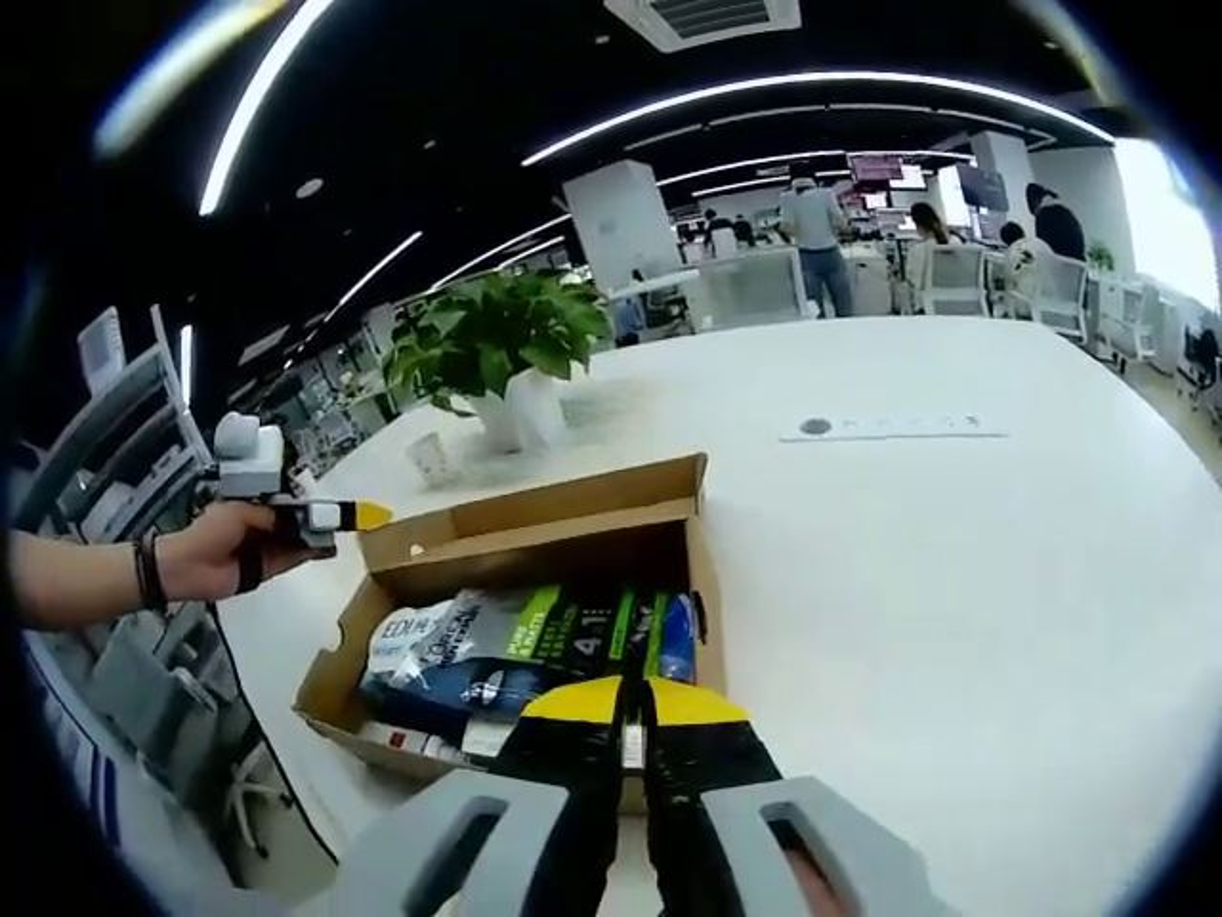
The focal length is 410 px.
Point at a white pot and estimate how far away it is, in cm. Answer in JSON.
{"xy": [524, 419], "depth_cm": 64.1}
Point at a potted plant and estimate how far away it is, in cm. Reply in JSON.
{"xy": [493, 342], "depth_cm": 54.5}
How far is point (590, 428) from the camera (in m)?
0.658
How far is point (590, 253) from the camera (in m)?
4.755
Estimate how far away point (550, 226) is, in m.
4.793
